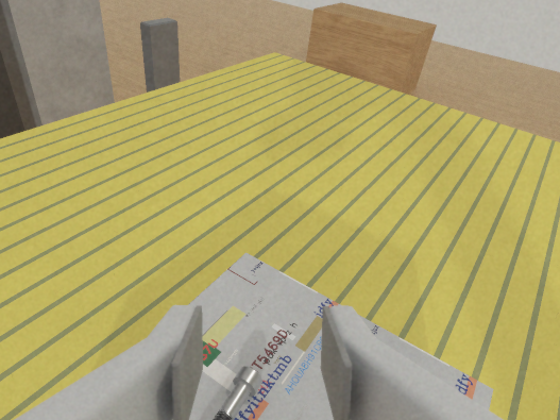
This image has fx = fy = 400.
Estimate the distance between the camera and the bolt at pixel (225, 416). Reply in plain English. Approximately 17.0 cm.
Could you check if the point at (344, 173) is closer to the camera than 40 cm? No
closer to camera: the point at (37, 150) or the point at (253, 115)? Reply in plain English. Pretty sure it's the point at (37, 150).
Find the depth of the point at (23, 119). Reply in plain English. Looks like 116.2 cm.
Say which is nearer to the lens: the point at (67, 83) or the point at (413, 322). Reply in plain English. It's the point at (413, 322).
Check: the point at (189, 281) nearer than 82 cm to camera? Yes
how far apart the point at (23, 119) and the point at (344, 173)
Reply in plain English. The distance is about 109.1 cm.
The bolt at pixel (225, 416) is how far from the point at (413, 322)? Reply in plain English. Around 20.5 cm.
